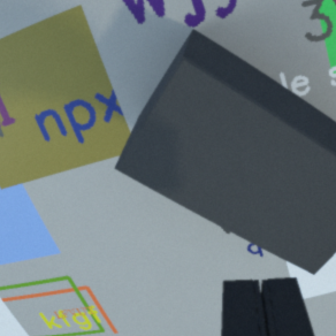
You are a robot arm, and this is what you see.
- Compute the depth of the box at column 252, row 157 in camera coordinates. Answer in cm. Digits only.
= 13.9
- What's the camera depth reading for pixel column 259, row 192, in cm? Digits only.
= 14.5
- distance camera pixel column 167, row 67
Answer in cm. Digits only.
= 17.9
